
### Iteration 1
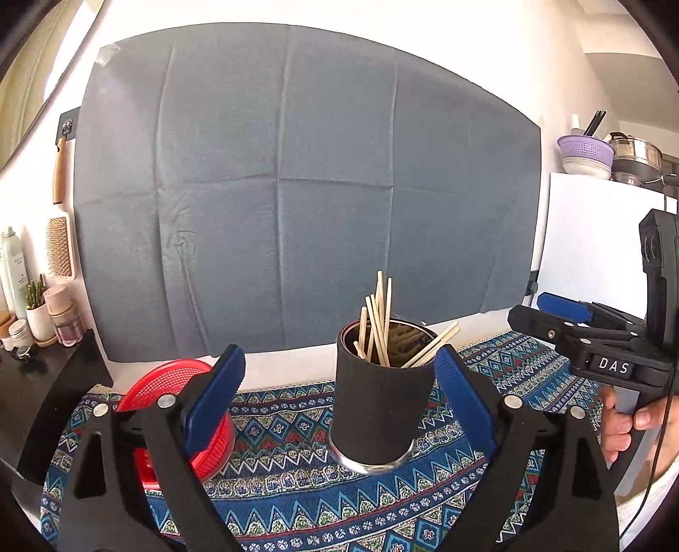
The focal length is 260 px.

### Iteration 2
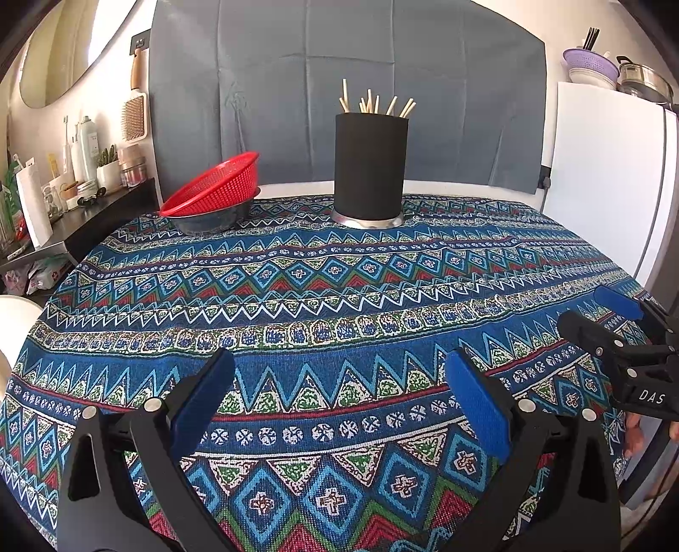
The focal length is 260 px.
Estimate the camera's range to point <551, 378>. Around 145 mm
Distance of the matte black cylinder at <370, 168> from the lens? Around 328 mm
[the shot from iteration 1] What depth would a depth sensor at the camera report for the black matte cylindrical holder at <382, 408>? Around 216 mm
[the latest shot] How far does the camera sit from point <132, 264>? Around 279 mm
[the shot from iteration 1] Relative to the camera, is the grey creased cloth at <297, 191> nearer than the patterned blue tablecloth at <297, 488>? No
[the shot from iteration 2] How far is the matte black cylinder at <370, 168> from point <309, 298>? Around 202 mm
